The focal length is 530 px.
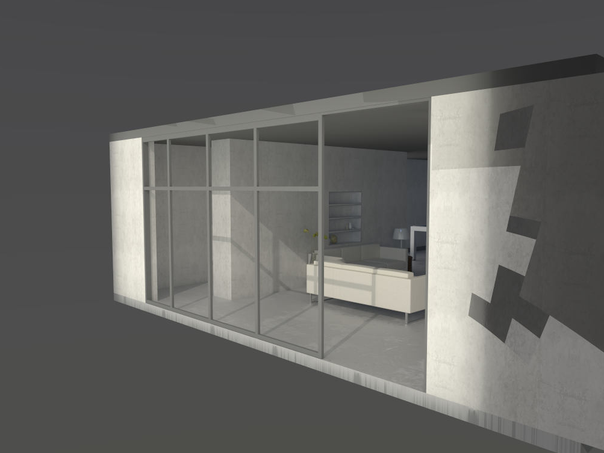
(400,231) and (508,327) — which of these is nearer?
(508,327)

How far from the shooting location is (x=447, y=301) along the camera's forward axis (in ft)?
14.3

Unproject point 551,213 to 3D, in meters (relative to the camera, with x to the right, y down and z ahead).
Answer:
(1.75, -0.09, 3.74)

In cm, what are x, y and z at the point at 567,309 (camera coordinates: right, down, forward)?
(184, 58, 370)

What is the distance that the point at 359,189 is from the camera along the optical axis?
10.3 metres

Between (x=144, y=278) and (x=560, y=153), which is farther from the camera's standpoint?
(x=144, y=278)

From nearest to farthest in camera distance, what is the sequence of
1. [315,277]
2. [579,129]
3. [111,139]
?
[579,129]
[315,277]
[111,139]

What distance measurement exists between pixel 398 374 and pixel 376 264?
461cm

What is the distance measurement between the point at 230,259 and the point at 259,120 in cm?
295

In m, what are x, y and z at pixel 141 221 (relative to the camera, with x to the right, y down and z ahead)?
(-2.44, -0.07, 8.09)

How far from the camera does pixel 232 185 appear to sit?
8.23m

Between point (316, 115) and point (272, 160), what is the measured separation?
3.48 meters

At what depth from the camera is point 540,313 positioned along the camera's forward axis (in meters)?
3.83

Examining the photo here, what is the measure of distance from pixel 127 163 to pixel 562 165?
6.49 metres

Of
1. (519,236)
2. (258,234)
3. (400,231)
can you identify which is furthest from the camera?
(400,231)

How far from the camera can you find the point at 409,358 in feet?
18.0

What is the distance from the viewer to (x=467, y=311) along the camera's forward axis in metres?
4.25

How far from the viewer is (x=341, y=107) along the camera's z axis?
200 inches

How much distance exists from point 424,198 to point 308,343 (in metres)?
9.65

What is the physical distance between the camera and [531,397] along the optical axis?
12.8ft

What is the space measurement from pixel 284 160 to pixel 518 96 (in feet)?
17.8

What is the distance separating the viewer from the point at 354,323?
6877mm

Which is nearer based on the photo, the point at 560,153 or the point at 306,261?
the point at 560,153
